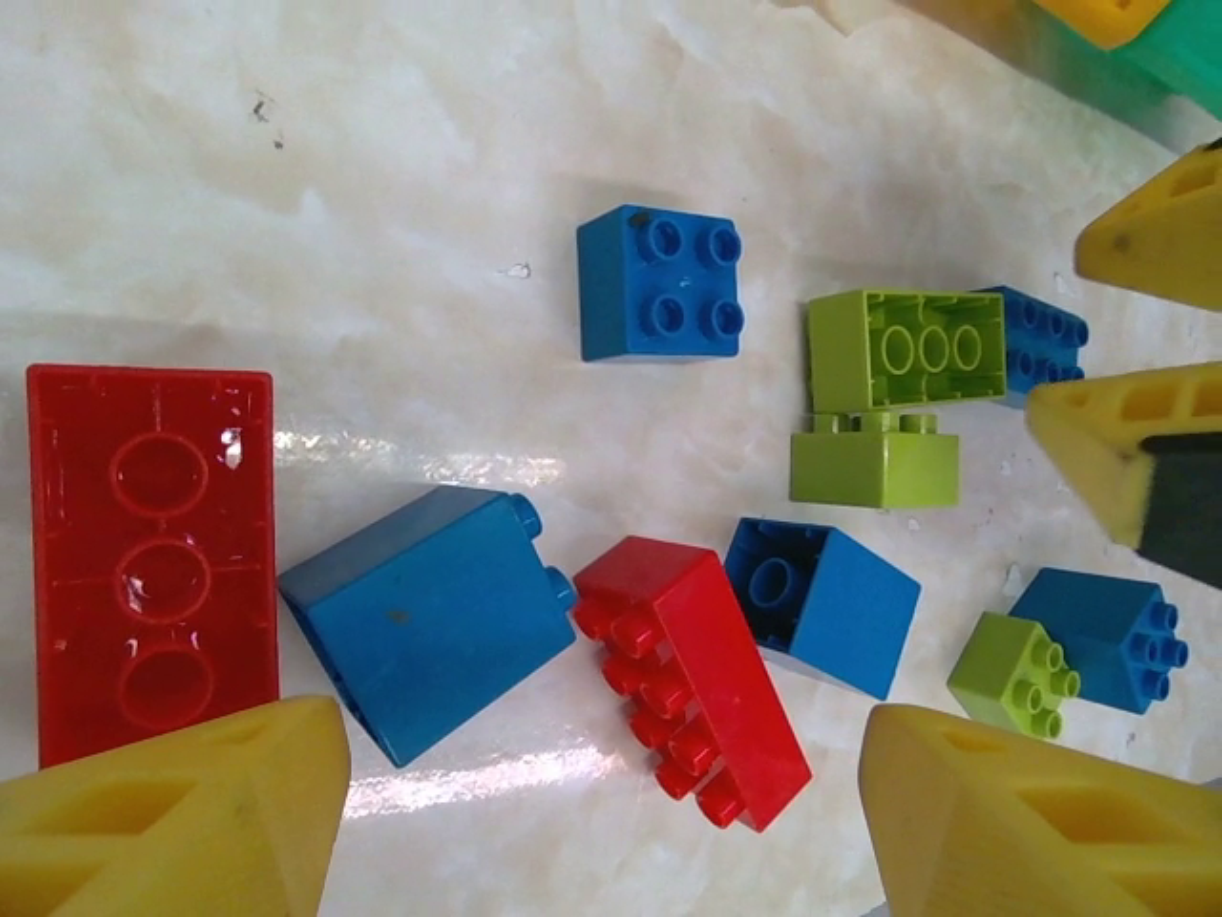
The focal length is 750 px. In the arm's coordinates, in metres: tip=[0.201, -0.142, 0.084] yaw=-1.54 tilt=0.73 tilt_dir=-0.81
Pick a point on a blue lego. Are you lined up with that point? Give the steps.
Blue lego: at (430, 610)
Going straight down, the gripper lands at: (470, 666)
Error right in the image ≈ -0.007 m
Error up in the image ≈ 0.010 m
Image right, in the arm's axes = (cos(yaw), sin(yaw)) = (cos(-1.54), sin(-1.54)) = (0.031, -1.000)
Image up, in the arm's axes = (-sin(yaw), cos(yaw)) = (1.000, 0.031)
Move = error right * image right + error up * image up = -0.007 * (0.031, -1.000) + 0.010 * (1.000, 0.031) = (0.010, 0.007) m
New position = tip + move = (0.201, -0.142) + (0.010, 0.007) = (0.211, -0.135) m
Length of the move = sqrt(0.010^2 + 0.007^2) = 0.012 m
Lined up (within 0.02 m)? 0.012 < 0.02, so yes
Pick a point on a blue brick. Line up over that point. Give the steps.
Blue brick: at (825, 602)
Going straight down, the gripper lands at: (470, 666)
Error right in the image ≈ 0.088 m
Error up in the image ≈ 0.003 m
Image right, in the arm's axes = (cos(yaw), sin(yaw)) = (cos(-1.54), sin(-1.54)) = (0.031, -1.000)
Image up, in the arm's axes = (-sin(yaw), cos(yaw)) = (1.000, 0.031)
Move = error right * image right + error up * image up = 0.088 * (0.031, -1.000) + 0.003 * (1.000, 0.031) = (0.006, -0.088) m
New position = tip + move = (0.201, -0.142) + (0.006, -0.088) = (0.207, -0.230) m
Length of the move = sqrt(0.006^2 + (-0.088)^2) = 0.088 m
Already lined up (within 0.02 m)? 0.088 >= 0.02, so no
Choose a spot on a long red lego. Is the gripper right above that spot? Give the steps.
Long red lego: at (659, 602)
Going straight down, the gripper lands at: (470, 666)
Error right in the image ≈ 0.040 m
Error up in the image ≈ 0.008 m
Image right, in the arm's axes = (cos(yaw), sin(yaw)) = (cos(-1.54), sin(-1.54)) = (0.031, -1.000)
Image up, in the arm's axes = (-sin(yaw), cos(yaw)) = (1.000, 0.031)
Move = error right * image right + error up * image up = 0.040 * (0.031, -1.000) + 0.008 * (1.000, 0.031) = (0.009, -0.040) m
New position = tip + move = (0.201, -0.142) + (0.009, -0.040) = (0.210, -0.182) m
Length of the move = sqrt(0.009^2 + (-0.040)^2) = 0.041 m
Lined up (within 0.02 m)? 0.041 >= 0.02, so no
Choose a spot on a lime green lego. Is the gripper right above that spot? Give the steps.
Lime green lego: at (888, 348)
Going straight down, the gripper lands at: (470, 666)
Error right in the image ≈ 0.130 m
Error up in the image ≈ 0.068 m
Image right, in the arm's axes = (cos(yaw), sin(yaw)) = (cos(-1.54), sin(-1.54)) = (0.031, -1.000)
Image up, in the arm's axes = (-sin(yaw), cos(yaw)) = (1.000, 0.031)
Move = error right * image right + error up * image up = 0.130 * (0.031, -1.000) + 0.068 * (1.000, 0.031) = (0.072, -0.128) m
New position = tip + move = (0.201, -0.142) + (0.072, -0.128) = (0.273, -0.270) m
Length of the move = sqrt(0.072^2 + (-0.128)^2) = 0.147 m
Lined up (within 0.02 m)? 0.147 >= 0.02, so no
